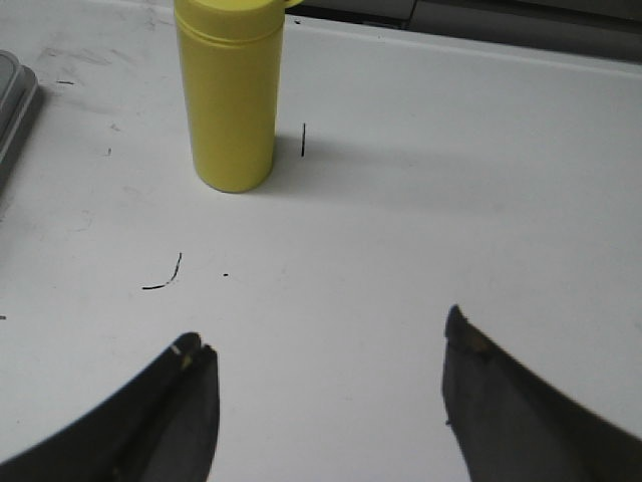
Given pixel (616,197) and pixel (334,288), return the one farther from the camera. Answer in a sentence.

I think pixel (616,197).

Let me know the depth of pixel (608,55). Use centimetres. Tell me briefly.

56.5 centimetres from the camera.

Give the 3D distance separating pixel (88,253) and pixel (131,32). Use centimetres. Tell me briefly.

23.8 centimetres

